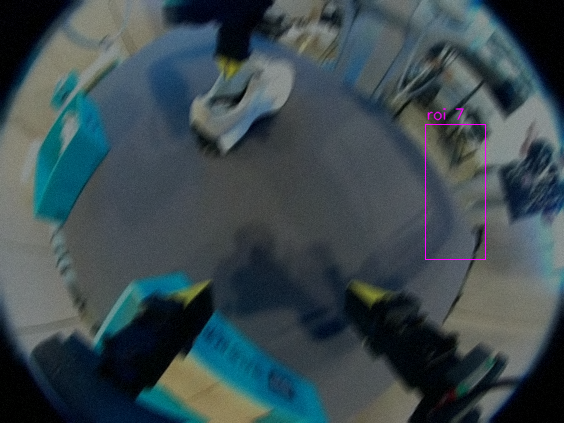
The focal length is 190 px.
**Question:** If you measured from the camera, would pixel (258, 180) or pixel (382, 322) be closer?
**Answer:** Pixel (382, 322).

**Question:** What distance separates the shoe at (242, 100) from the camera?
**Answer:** About 27.4 centimeters.

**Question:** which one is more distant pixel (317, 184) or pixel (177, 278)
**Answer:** Pixel (317, 184).

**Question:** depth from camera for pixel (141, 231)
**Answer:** About 30.3 centimeters.

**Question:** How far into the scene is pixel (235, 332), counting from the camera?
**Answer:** About 27.6 centimeters.

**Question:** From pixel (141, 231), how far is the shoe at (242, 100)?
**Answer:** About 31.9 centimeters.

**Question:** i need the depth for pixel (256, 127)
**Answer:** About 36.4 centimeters.

